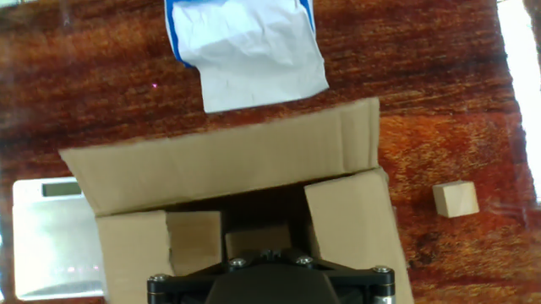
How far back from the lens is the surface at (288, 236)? 34.9cm
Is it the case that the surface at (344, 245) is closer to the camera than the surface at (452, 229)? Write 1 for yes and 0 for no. 1
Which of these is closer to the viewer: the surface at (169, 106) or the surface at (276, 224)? the surface at (276, 224)
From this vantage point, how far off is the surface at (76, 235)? 40.1cm
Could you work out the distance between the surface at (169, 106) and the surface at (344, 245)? 25.4cm
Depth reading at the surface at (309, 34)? 37.2cm
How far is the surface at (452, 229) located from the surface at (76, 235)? 39.6cm
